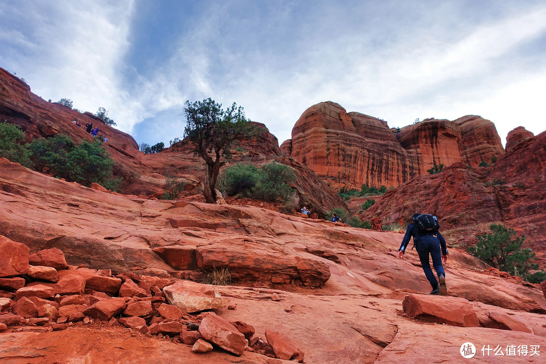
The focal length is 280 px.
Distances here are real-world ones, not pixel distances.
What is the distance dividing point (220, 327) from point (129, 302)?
0.94 m

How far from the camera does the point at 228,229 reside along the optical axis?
8469mm

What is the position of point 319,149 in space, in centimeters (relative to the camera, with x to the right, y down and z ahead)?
(1046, -726, 6400)

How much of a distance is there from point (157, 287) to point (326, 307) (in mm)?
2324

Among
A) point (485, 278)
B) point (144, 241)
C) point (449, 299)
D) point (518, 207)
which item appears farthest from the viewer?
point (518, 207)

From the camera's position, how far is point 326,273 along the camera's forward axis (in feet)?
20.3

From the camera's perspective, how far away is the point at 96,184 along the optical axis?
976cm

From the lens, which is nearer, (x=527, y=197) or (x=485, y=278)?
(x=485, y=278)

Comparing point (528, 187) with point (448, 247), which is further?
point (528, 187)

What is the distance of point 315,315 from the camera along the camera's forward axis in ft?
11.6

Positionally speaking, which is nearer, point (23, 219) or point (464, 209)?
point (23, 219)

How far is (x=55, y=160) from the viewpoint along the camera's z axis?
16.0 m

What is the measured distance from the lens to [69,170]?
15.8m

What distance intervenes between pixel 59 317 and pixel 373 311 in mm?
3905

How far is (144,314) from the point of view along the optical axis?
2484mm

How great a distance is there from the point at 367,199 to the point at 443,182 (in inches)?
519

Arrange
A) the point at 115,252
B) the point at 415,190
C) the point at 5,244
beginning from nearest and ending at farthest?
the point at 5,244 < the point at 115,252 < the point at 415,190

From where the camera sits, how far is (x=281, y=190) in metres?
16.7

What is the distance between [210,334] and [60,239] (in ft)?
12.3

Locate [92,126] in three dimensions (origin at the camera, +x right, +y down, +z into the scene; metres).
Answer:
(-22.78, -7.06, 35.78)

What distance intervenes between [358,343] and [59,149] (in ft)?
64.0

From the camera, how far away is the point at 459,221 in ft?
86.9

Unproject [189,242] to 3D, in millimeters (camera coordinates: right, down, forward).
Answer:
(-1874, 1373, 6379)
